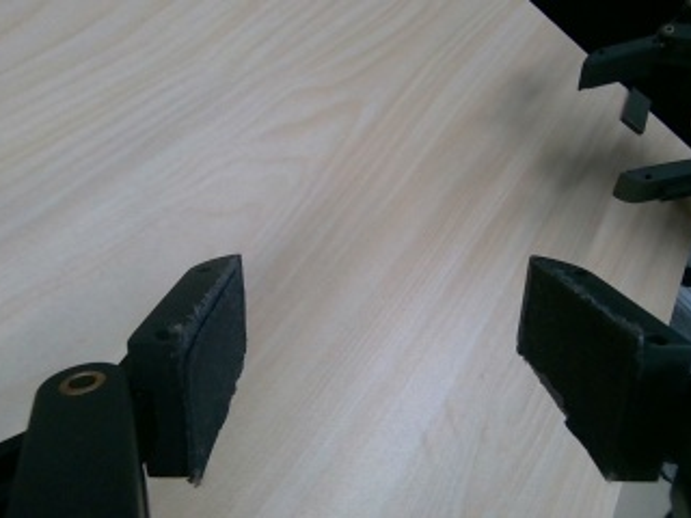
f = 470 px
Please give distance of the spot at pixel (234, 104) from the spot at pixel (137, 152).
a: 0.4 inches b: 0.7 inches c: 1.3 inches d: 2.2 inches
-> d
Given 3.6 inches, is the spot at pixel (134, 55) nearer the camera than that?
a: Yes b: No
-> b
How far from the camera would you say the spot at pixel (387, 182) is?
a: 10.1 inches b: 36.0 inches c: 19.1 inches d: 5.4 inches
-> a
